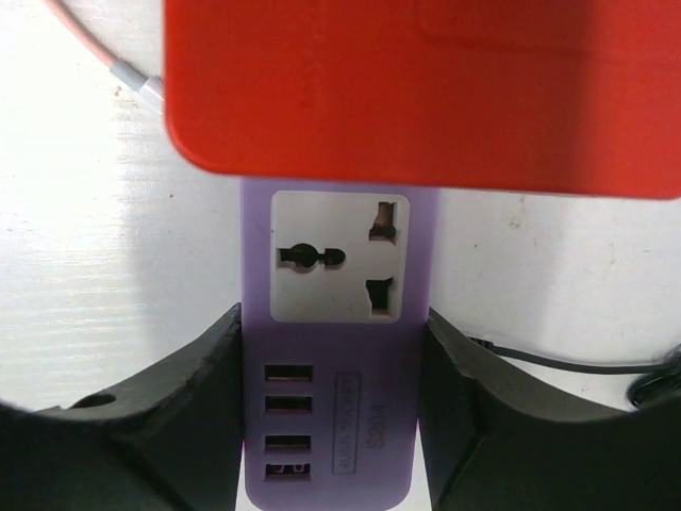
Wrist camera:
Prompt: Could you estimate how far the purple plug adapter at [334, 351] is from the camera?
Response: about 116 mm

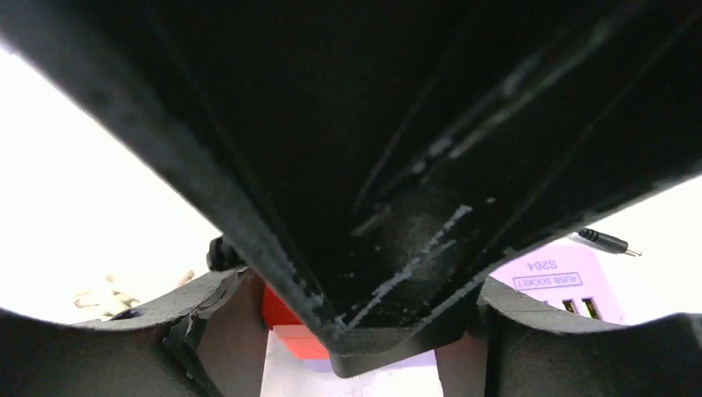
Prompt: Could you estimate how far point [143, 311] is from the camera?
Response: about 75 mm

